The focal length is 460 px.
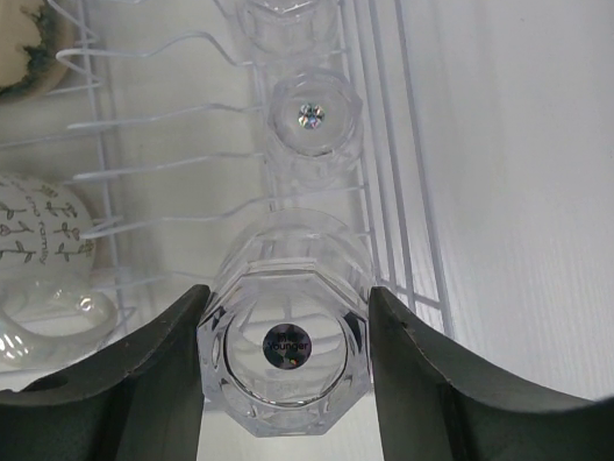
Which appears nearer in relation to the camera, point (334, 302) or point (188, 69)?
point (334, 302)

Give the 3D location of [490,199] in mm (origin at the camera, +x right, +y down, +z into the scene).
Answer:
(126, -21, 313)

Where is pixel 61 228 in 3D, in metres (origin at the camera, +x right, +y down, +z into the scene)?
(-0.140, -0.001, 0.256)

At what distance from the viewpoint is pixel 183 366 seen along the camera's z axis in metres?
0.104

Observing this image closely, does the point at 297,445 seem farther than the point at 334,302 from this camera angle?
Yes

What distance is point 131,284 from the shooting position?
0.316 metres

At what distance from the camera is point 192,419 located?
11.4cm

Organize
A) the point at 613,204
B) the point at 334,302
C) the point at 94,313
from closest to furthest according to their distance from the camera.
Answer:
the point at 334,302, the point at 94,313, the point at 613,204

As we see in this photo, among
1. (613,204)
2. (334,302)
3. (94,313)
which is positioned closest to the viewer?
(334,302)

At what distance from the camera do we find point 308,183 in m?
0.313

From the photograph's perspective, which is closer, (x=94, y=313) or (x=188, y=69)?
(x=94, y=313)

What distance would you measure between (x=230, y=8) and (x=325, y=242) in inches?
9.55

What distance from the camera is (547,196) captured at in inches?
12.28

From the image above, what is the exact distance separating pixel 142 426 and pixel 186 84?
281 mm

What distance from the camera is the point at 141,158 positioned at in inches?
12.54

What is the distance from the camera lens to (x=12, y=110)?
1.050 feet

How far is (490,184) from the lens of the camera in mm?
313

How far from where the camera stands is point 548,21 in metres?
0.312

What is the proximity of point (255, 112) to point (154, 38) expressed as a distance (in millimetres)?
89

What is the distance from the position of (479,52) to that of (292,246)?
0.819 ft

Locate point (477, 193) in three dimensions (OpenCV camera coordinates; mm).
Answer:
(117, -25, 313)

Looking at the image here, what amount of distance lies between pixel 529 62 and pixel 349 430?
0.283m

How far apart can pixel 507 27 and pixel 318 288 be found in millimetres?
280
